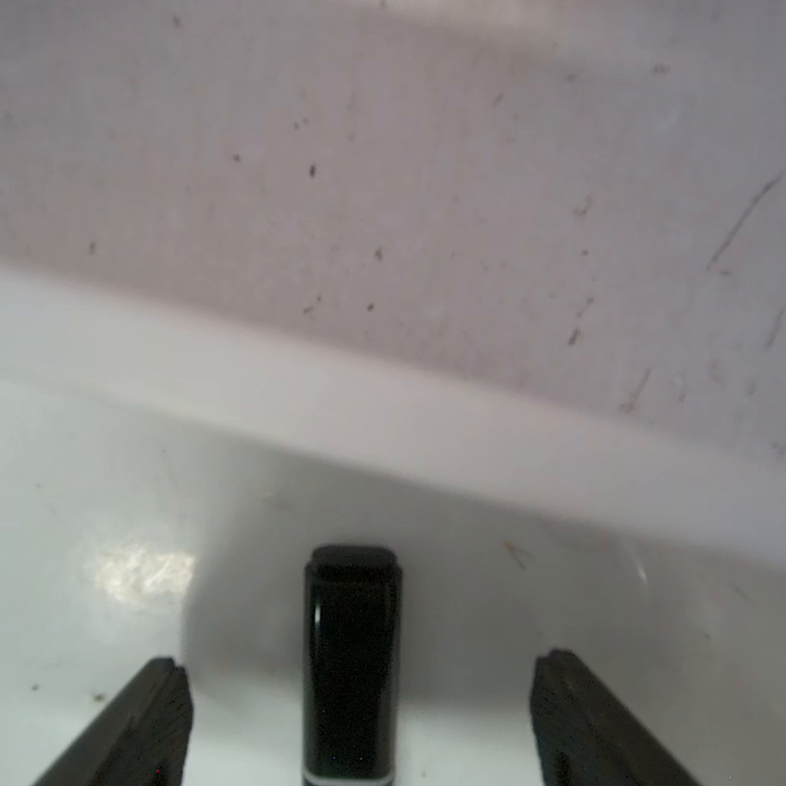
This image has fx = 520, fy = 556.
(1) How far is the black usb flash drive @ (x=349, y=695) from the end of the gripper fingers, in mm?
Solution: 3
